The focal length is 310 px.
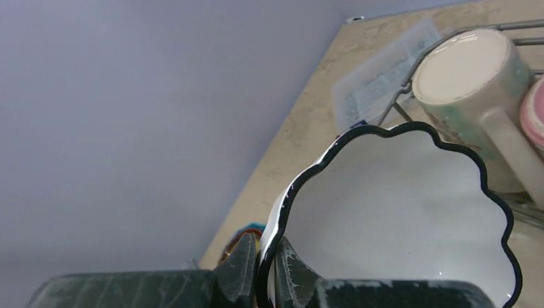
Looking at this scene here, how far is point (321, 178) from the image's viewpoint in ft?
0.486

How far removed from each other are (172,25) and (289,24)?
272 mm

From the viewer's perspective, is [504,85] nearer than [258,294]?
No

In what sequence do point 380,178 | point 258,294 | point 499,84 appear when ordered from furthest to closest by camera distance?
point 499,84 > point 380,178 > point 258,294

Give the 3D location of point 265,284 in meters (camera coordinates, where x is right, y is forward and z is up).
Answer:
(-0.002, 0.105, -0.045)

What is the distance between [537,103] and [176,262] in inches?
30.27

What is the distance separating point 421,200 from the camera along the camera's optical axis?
0.556 ft

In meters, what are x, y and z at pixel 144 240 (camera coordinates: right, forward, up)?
(-0.302, 0.727, -0.206)

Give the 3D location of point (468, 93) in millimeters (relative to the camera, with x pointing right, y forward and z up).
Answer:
(147, 232, 45)

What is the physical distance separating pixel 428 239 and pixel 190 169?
62.5 centimetres

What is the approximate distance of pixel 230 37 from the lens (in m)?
0.701

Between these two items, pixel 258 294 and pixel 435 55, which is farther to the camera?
pixel 435 55

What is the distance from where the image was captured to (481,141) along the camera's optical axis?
0.255 m

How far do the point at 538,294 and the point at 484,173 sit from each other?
8.45 inches

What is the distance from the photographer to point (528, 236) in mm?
303

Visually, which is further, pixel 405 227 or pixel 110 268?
pixel 110 268

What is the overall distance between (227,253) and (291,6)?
0.585 m

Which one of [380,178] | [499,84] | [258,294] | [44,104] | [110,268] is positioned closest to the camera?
[258,294]

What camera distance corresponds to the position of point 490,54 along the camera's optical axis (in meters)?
0.234

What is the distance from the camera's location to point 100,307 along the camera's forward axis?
30 millimetres

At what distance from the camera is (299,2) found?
75.1cm

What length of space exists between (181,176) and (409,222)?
2.053 feet

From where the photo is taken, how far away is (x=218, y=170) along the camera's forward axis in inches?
30.02
